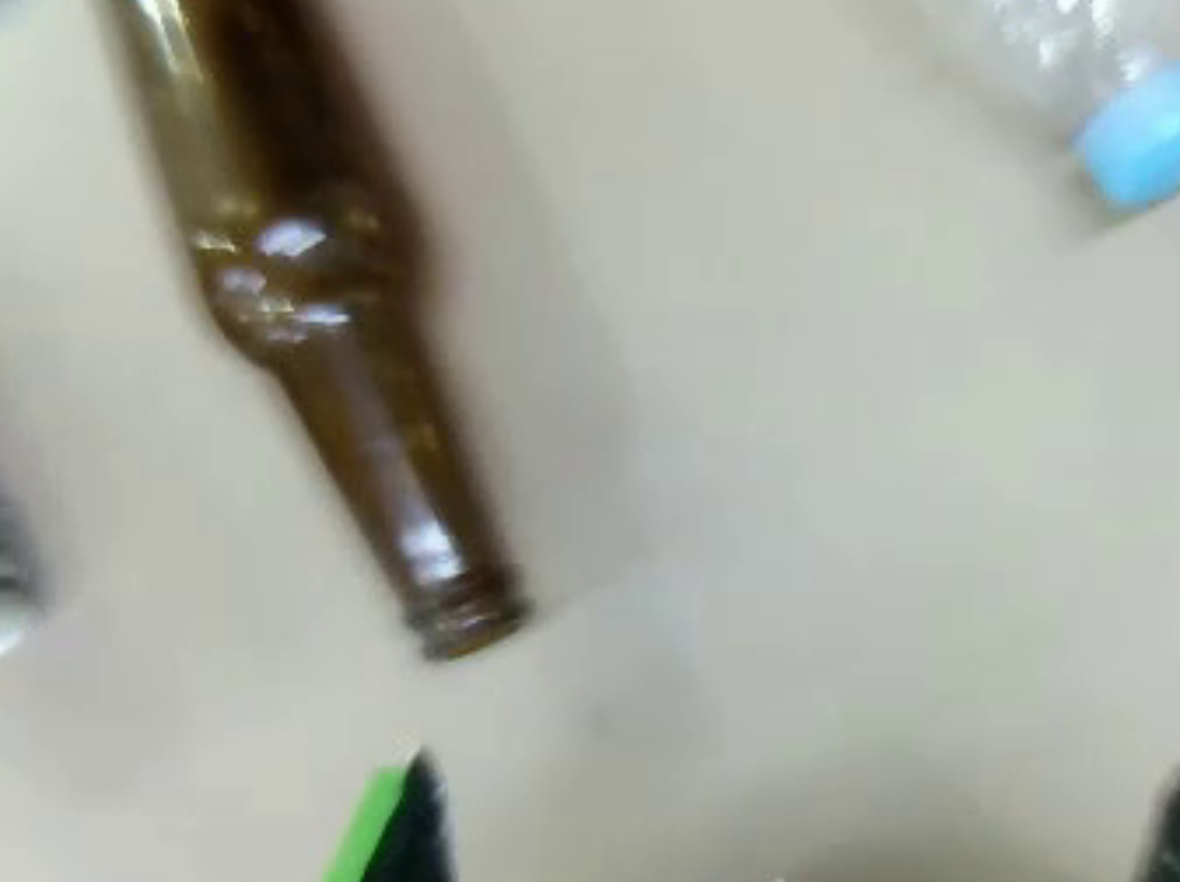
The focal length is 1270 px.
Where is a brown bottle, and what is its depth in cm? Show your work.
Location: (313, 253)
Opposite edges: (204, 309), (416, 226)
Size in pixels = √((416 − 204)² + (309 − 226)²) = 228 px
Physical size ≈ 4.5 cm
Depth = focal length × physical size ÷ size in pixels = 1270 × 4.5 ÷ 228 = 25.1 cm
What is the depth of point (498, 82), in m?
0.270
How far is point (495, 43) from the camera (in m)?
0.271
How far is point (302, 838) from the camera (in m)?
0.253
